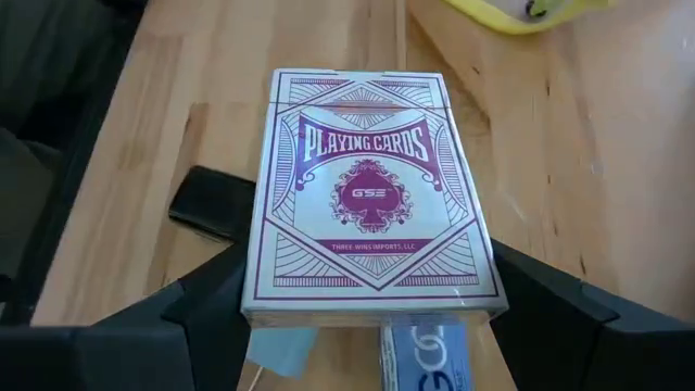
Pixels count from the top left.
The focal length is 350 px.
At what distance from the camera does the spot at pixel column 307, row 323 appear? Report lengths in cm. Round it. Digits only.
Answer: 9
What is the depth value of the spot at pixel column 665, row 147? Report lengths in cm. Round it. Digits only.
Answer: 18
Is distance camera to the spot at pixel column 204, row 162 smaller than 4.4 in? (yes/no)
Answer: no
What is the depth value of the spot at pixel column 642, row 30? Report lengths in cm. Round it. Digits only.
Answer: 21
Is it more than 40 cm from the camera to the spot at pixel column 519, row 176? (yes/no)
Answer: no
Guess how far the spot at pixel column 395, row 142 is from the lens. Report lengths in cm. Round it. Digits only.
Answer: 11
